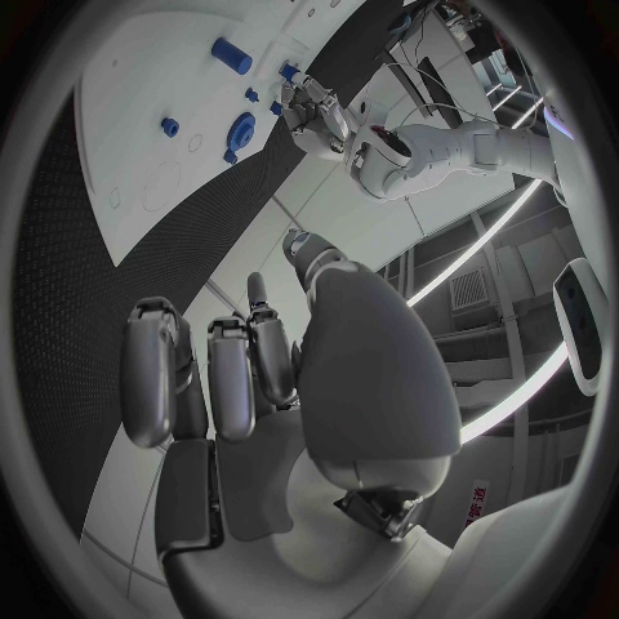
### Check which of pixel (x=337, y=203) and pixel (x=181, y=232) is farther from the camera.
pixel (x=337, y=203)

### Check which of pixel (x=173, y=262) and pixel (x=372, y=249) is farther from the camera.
pixel (x=372, y=249)

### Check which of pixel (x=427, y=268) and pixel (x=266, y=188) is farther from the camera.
pixel (x=427, y=268)

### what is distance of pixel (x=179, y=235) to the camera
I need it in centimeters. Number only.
30.0

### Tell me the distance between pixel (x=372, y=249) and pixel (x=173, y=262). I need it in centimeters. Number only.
171.7

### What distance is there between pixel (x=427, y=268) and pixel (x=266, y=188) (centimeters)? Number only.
402.8

